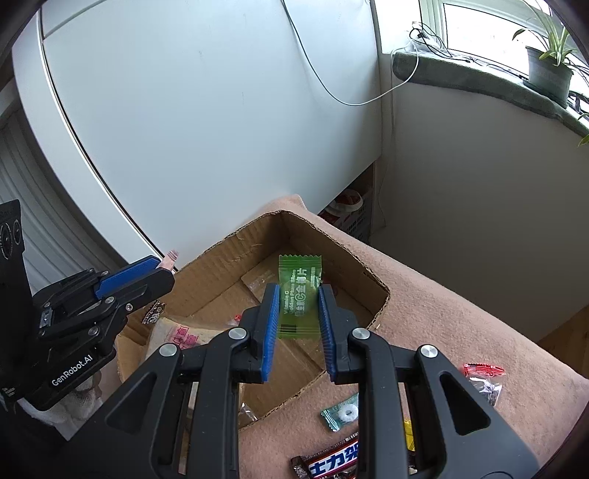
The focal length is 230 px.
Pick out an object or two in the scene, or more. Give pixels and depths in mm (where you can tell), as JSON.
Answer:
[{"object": "desk", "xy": [441, 294], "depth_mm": 208}, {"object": "cardboard box", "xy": [220, 294], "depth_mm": 265}, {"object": "mint candy", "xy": [340, 410], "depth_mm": 154}, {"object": "green candy packet", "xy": [299, 294], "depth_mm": 118}, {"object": "red-edged packet", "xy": [483, 379]}]

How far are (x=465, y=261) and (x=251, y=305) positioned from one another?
715 mm

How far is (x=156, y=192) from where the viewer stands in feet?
0.778

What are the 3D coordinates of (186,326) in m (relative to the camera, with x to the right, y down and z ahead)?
(-0.100, 0.085, 0.177)

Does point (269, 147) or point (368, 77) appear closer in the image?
point (269, 147)

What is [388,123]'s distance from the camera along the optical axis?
21.52 inches

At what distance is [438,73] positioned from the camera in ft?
1.119

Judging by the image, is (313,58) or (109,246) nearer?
(109,246)

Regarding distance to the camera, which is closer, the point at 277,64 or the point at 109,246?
the point at 109,246

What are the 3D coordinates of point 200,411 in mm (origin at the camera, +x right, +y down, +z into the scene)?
(-25, 46, 41)

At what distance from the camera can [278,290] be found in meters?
0.115

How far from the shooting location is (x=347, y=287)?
0.761 ft

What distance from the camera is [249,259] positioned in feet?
0.892

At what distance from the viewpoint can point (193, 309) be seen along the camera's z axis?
0.816 feet

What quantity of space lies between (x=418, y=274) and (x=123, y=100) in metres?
0.385

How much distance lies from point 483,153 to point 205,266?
24.16 inches

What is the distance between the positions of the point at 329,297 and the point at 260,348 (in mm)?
45

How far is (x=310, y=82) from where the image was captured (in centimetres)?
33.0
